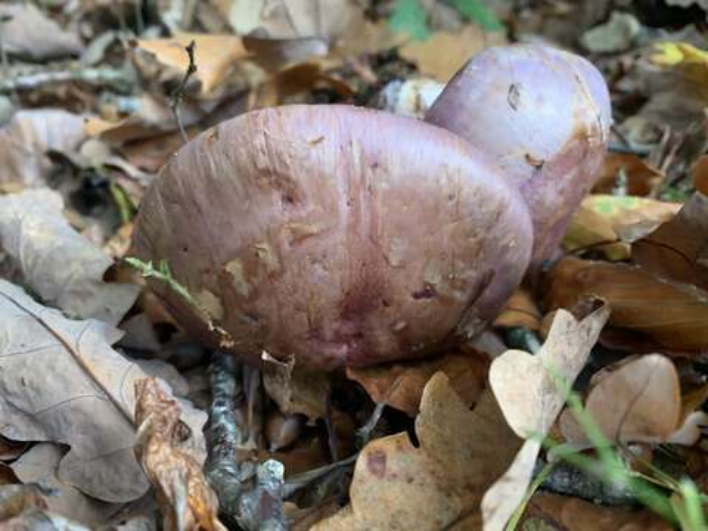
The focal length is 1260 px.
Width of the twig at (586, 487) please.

5 mm

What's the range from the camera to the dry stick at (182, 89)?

295 mm

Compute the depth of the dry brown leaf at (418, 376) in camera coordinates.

289 mm

